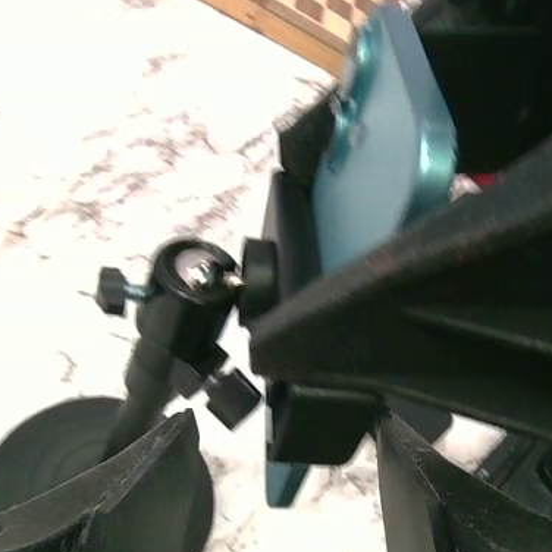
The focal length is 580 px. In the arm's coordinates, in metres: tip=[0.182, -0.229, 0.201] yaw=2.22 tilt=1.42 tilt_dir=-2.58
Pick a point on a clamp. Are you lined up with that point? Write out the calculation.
Clamp: pixel (314, 423)
Going straight down, the gripper lands at: (286, 428)
Gap right in the image ≈ 0.002 m
Gap up in the image ≈ -0.003 m
Image right, in the arm's axes = (cos(yaw), sin(yaw)) = (cos(2.22), sin(2.22)) = (-0.605, 0.797)
Image up, in the arm's axes = (-sin(yaw), cos(yaw)) = (-0.797, -0.605)
Move = gap right × image right + gap up × image up = 0.002 × (-0.605, 0.797) + (-0.003) × (-0.797, -0.605) = (0.001, 0.003) m
Target = tip + move = (0.182, -0.229) + (0.001, 0.003) = (0.183, -0.226) m
Length of the move = √(0.001² + 0.003²) = 0.003 m
Lined up (within 0.02 m)? 0.003 < 0.02, so yes
